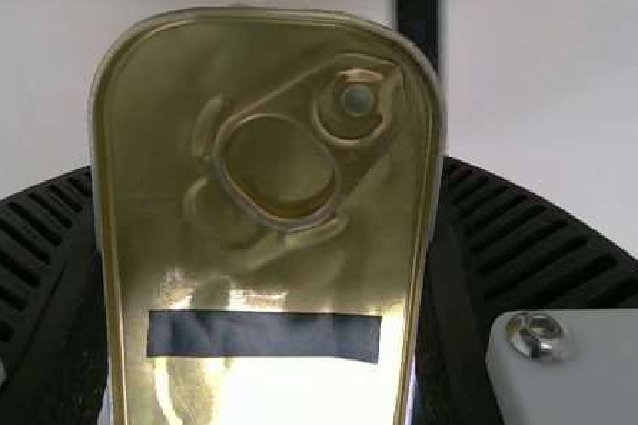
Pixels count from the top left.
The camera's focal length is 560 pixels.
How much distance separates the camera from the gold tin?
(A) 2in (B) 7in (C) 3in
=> C
